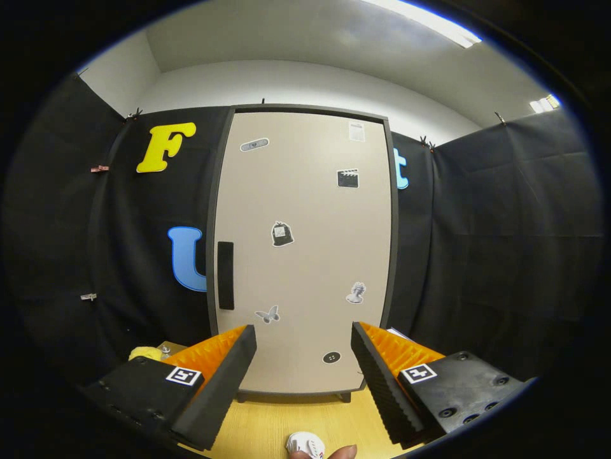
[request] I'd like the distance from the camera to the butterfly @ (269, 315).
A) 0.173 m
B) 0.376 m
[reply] B
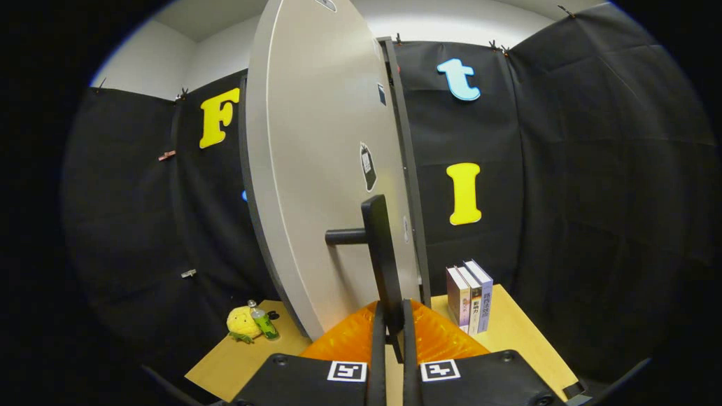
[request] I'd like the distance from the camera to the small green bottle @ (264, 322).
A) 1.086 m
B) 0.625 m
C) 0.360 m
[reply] B
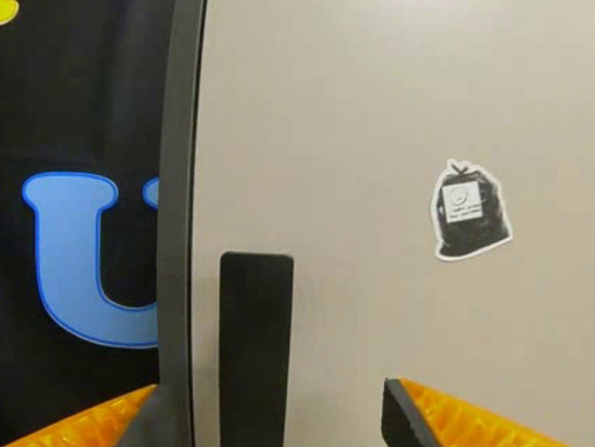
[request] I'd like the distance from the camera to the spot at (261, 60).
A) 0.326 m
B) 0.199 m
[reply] B
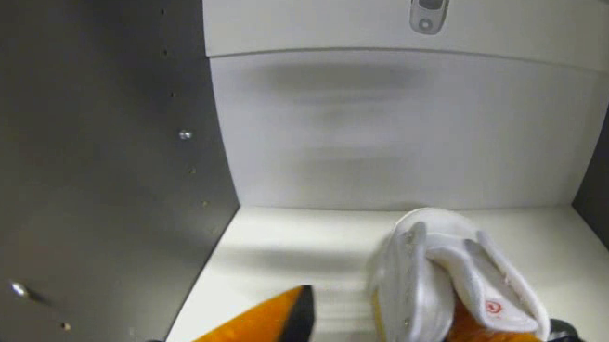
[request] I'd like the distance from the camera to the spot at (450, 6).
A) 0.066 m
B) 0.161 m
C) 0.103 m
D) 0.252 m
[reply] B
